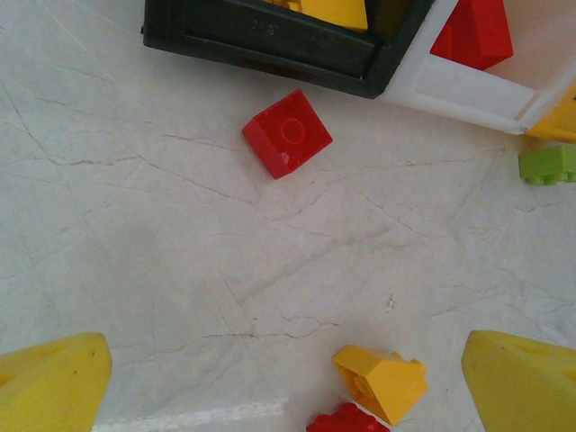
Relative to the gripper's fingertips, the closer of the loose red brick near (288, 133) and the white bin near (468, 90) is the loose red brick.
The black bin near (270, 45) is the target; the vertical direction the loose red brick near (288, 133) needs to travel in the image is up.
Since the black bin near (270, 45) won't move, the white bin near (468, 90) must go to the left in the image to meet it.
